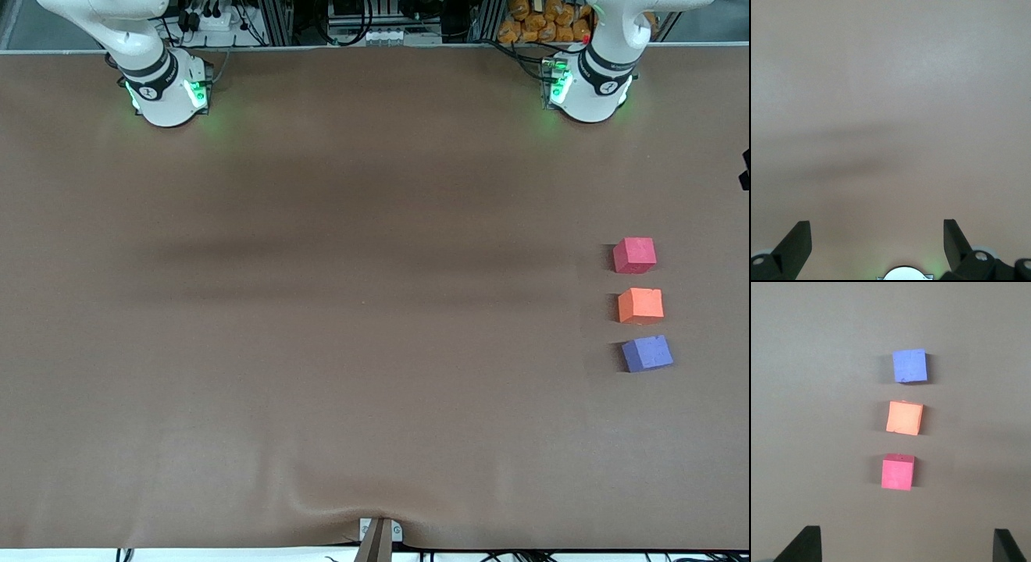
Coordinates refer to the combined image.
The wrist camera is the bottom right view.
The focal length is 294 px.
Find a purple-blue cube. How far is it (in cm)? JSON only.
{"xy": [910, 365], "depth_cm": 56.0}
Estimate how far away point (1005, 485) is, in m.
0.651
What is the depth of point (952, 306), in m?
0.597
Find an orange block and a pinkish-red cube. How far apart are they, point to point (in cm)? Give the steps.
Orange block: pixel (905, 417), depth ≈ 57.4 cm
Pinkish-red cube: pixel (897, 472), depth ≈ 59.3 cm
Difference across the image ≈ 11.2 cm
Depth difference = 59.3 - 57.4 = 1.9 cm
Total distance = √(difference across the image² + depth difference²) = √(11.2² + 1.9²) = 11.4 cm
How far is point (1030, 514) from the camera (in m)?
0.660
